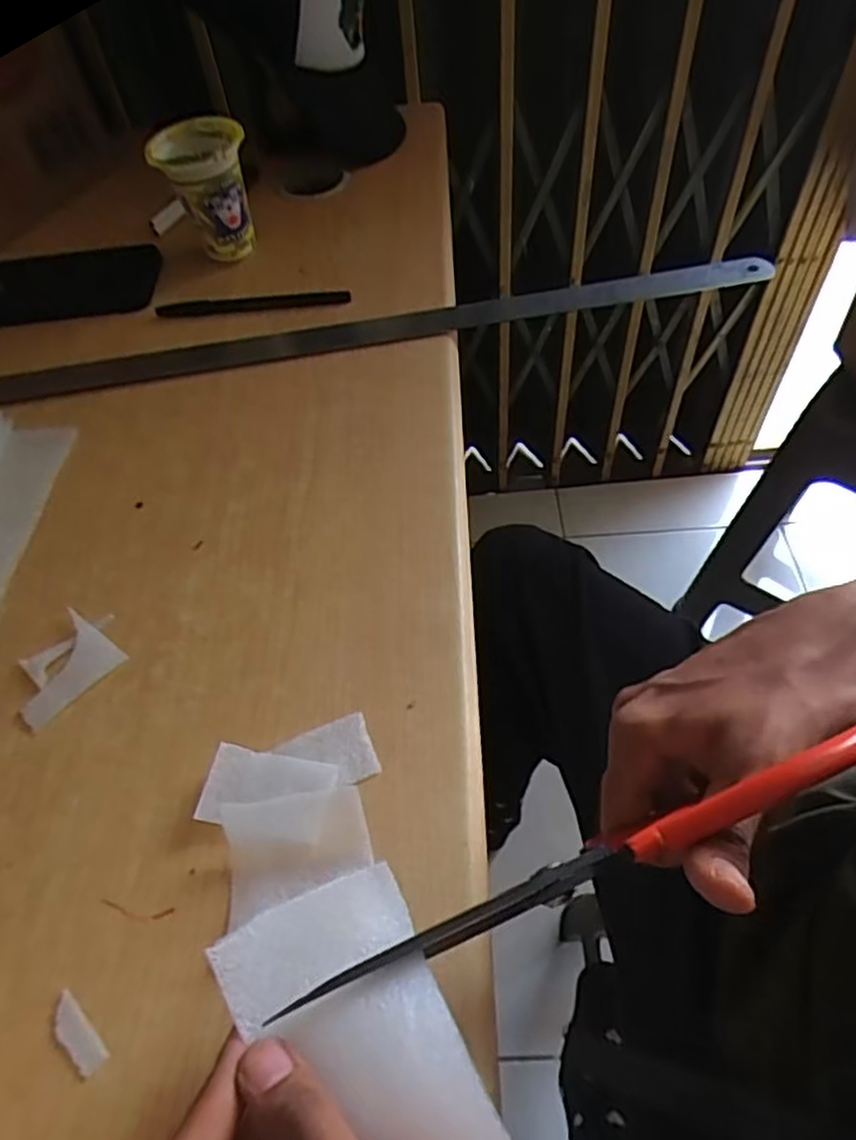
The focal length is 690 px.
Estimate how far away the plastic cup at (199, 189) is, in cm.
51.5
